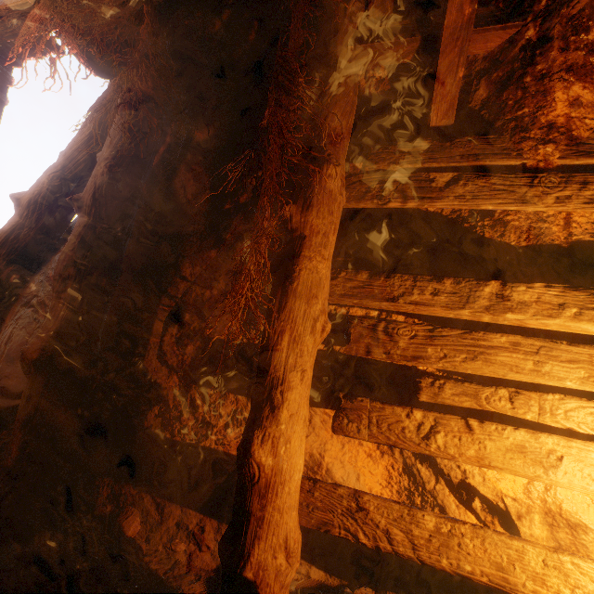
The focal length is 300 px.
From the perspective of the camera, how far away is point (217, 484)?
2.36m

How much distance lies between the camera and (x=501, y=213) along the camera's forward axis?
1921 millimetres

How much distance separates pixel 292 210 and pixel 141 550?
267cm

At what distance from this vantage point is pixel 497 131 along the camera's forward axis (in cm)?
193

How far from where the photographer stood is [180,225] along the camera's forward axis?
275 centimetres

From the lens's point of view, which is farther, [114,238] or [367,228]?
[114,238]

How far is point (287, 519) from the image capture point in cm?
156

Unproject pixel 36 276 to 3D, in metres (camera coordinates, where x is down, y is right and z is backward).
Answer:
(-0.22, -2.68, -3.06)

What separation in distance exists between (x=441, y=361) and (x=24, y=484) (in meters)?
3.02

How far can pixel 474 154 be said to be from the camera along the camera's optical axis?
1927 mm

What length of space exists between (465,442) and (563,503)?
0.84m

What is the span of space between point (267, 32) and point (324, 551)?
4.05 m

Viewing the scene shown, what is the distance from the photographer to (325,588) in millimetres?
2207

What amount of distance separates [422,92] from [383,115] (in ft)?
1.00

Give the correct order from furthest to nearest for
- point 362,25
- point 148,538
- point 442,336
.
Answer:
point 148,538, point 362,25, point 442,336

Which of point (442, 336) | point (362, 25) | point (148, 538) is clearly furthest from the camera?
point (148, 538)

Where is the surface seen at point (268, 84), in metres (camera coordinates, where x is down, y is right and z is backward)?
(-1.80, -0.24, -2.52)

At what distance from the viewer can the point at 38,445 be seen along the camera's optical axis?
87.1 inches

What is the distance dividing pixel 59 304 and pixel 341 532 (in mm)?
2588

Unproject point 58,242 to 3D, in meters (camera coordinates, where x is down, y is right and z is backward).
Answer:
(-0.59, -2.62, -3.25)

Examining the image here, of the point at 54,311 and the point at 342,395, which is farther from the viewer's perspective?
the point at 54,311

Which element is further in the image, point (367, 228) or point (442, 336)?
point (367, 228)

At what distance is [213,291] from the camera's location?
2.64 m
